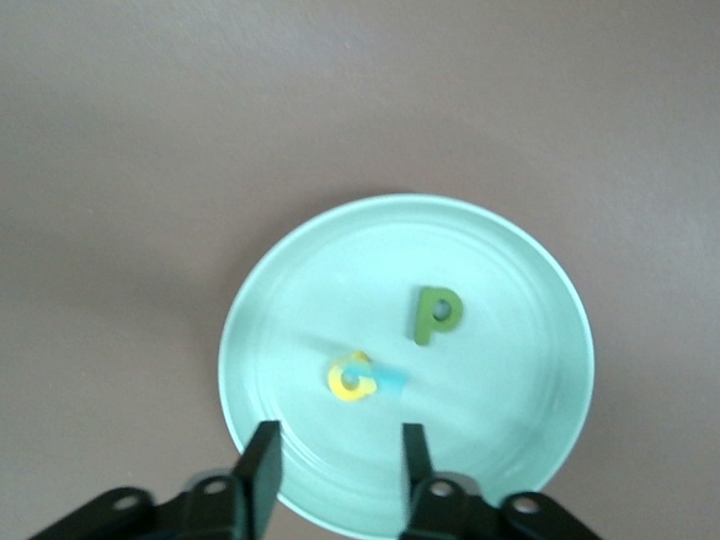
- Between the green plate at (507, 386) and point (275, 356), how far is it?
- 13.4 centimeters.
- How far into the scene is point (80, 145), counting from the camera?
- 25.7 centimeters.
- Checking: how far is point (416, 500) from point (80, 145)?
- 24.9 centimeters.
- Looking at this photo, what's the depth of the green plate at (507, 386)?
- 27.0 centimeters.
